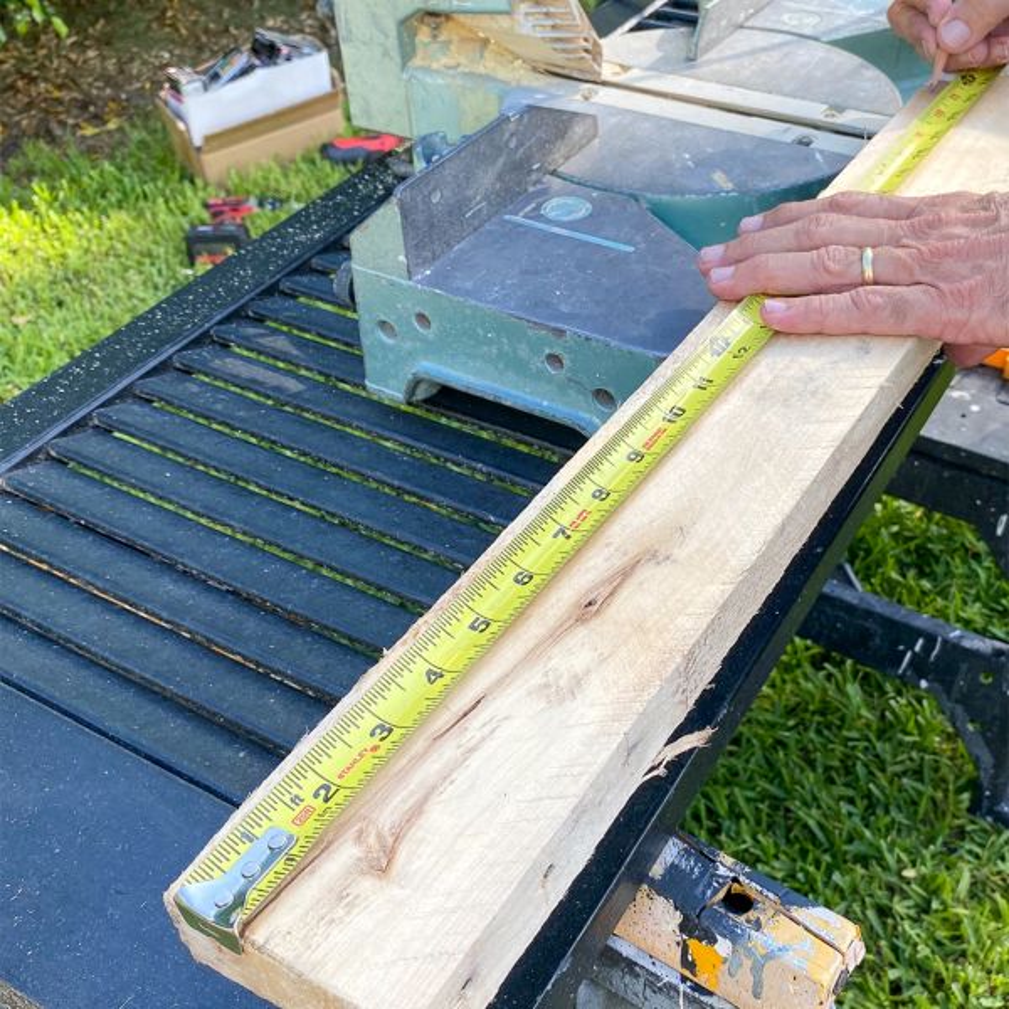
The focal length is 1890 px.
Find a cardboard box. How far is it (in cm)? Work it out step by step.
Pixel: (259, 137)
Edges: (179, 155), (342, 116)
Size in pixels = sqrt((342 - 179)^2 + (155 - 116)^2) = 168 px
True size: about 34.0 cm
Distance = focal length * true size / size in pixels = 1890 * 34.0 / 168 = 382.5 cm
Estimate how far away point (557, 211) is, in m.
1.95
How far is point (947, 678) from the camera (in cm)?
222.2
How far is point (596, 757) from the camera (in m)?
1.31
